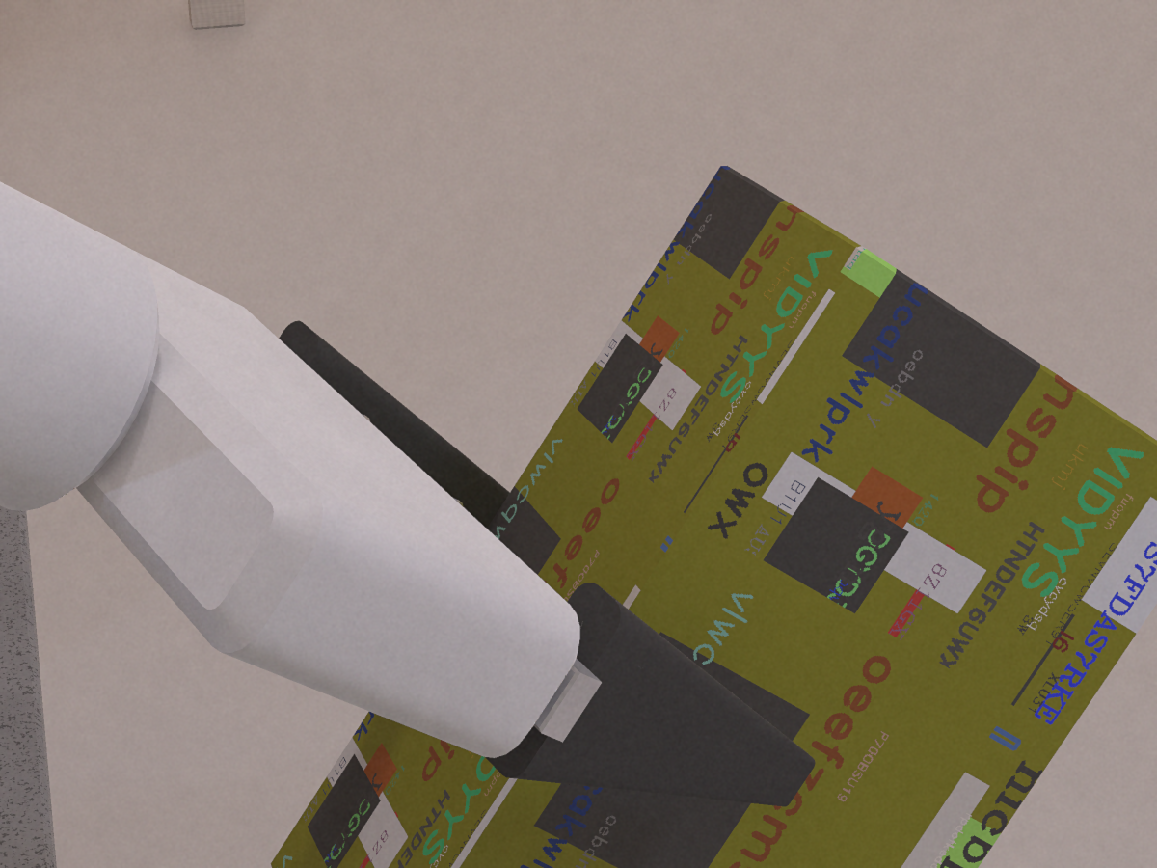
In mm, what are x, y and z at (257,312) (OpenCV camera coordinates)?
(-313, -118, 2605)

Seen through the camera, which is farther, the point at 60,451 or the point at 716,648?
the point at 716,648

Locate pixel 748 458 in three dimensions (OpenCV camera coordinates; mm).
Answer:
(30, 4, 471)

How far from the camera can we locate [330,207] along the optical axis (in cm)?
285.6

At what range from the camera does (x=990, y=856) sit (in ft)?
5.815

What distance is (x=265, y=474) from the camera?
1.241 ft

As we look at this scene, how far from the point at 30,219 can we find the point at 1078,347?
7.168ft

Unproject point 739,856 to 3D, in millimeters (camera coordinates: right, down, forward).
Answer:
(30, 79, 496)

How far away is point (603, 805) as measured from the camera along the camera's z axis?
483 mm

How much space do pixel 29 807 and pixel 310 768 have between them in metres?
1.115

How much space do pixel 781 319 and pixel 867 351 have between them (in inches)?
0.67

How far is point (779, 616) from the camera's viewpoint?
482mm

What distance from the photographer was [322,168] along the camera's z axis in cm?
296.6

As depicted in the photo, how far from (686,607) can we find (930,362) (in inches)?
2.43

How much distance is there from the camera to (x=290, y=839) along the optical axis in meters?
0.542

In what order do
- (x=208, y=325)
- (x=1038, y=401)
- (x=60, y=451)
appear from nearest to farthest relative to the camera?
(x=60, y=451)
(x=208, y=325)
(x=1038, y=401)

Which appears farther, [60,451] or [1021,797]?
[1021,797]

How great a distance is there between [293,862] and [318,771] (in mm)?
1354

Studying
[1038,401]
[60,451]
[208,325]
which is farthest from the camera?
[1038,401]

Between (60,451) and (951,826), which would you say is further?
(951,826)

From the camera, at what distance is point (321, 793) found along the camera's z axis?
0.541 metres

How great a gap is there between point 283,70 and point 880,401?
9.397ft

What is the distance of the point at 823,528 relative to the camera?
480mm
